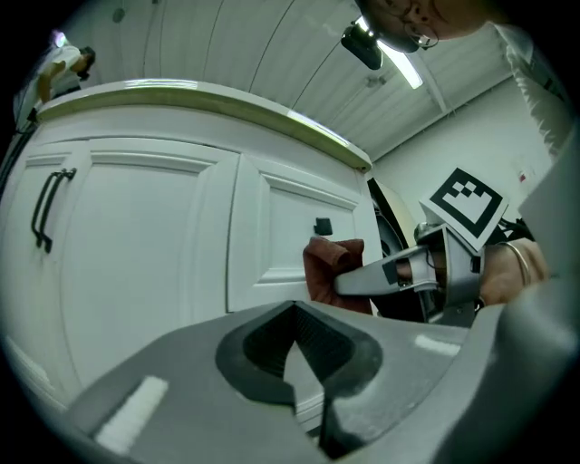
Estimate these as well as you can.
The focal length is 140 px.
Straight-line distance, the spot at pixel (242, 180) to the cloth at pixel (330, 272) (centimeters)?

17.4 centimeters

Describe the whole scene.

A white cabinet with paneled fronts and dark hardware stands in a room with a white paneled ceiling and a bright strip light. In front of it, a person uses a hand-held gripper with a black-and-white square marker to hold a reddish-brown cloth, while another gripper fills the bottom of the view. Part of a person's face is at the top, and someone else is visible at the upper left.

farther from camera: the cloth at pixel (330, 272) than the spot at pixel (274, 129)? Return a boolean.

False

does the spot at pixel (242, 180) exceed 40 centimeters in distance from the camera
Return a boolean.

False

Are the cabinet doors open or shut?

They are shut.

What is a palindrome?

A palindrome is a word or phrase that reads the same forwards and backwards, such as "level".

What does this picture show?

A fisheye view past a gray gripper shows a white cabinet, with a second hand-held gripper holding a reddish-brown cloth against it.

